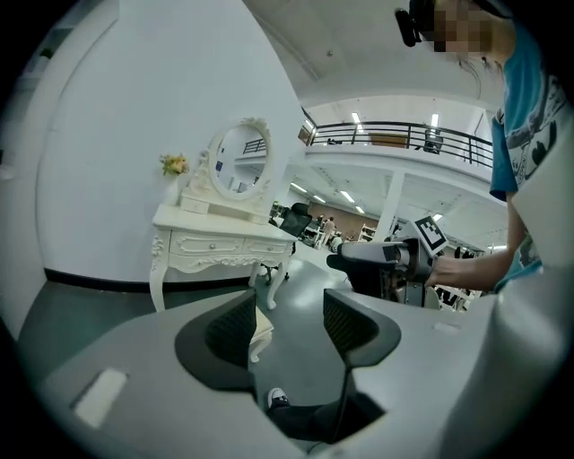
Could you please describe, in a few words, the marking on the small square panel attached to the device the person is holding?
A black-and-white blocky pattern
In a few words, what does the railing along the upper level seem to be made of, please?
Dark painted metal
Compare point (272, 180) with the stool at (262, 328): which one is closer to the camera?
Pretty sure it's the stool at (262, 328).
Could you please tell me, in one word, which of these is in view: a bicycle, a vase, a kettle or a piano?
Vase
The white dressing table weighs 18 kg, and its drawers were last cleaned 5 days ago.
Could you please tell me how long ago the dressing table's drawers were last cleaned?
5 days ago
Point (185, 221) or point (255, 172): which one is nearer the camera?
Looks like point (185, 221).
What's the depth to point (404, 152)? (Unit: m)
About 1.90 meters from the camera.
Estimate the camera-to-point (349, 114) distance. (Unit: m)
3.19 meters.
